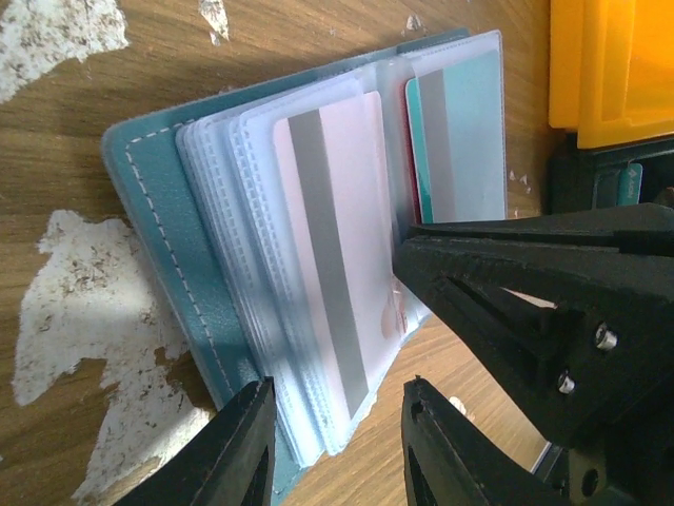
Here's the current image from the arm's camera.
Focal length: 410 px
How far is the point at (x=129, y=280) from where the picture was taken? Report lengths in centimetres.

From where the picture was taken, the point at (x=129, y=280) is about 8.1 cm away.

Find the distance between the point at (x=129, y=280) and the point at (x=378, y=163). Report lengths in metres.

The actual distance between the point at (x=129, y=280) and the point at (x=378, y=163) is close to 0.075 m.

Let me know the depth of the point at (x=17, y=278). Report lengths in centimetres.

The point at (x=17, y=278) sits 6.7 cm from the camera.

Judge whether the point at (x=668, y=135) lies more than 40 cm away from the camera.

No

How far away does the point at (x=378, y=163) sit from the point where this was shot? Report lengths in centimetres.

From the viewpoint of this photo, the point at (x=378, y=163) is 12.3 cm away.

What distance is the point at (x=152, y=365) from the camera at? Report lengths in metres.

Seen from the camera, the point at (x=152, y=365) lies at a depth of 0.087 m.

